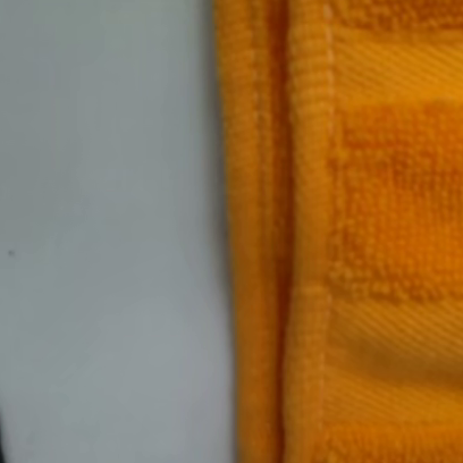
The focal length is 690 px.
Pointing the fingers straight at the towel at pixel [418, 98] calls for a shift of 21 mm right and 53 mm up.
